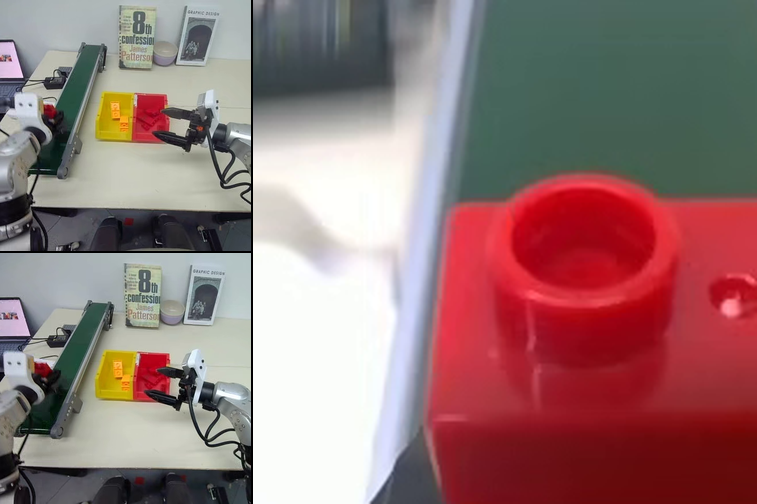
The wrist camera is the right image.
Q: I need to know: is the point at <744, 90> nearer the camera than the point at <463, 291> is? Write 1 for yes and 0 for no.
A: 0
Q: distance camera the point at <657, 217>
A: about 2.5 inches
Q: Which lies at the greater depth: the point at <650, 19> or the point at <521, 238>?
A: the point at <650, 19>
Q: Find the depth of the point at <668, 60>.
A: about 10.3 inches
